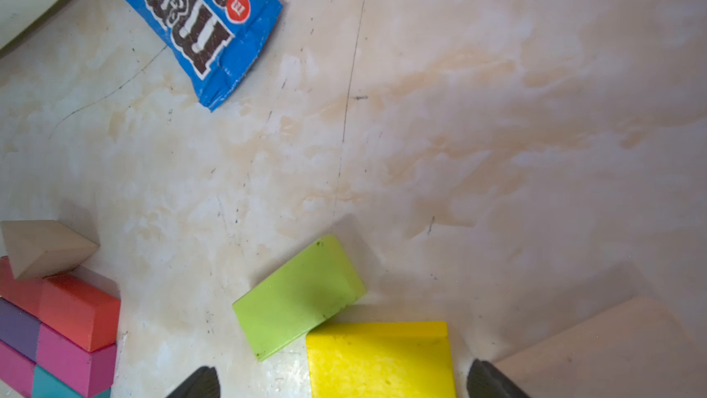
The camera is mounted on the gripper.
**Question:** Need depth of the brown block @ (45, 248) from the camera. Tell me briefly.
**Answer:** Roughly 174 millimeters.

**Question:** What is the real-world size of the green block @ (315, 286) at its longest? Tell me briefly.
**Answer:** close to 63 millimeters

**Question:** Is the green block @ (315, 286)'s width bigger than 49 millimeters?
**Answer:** No.

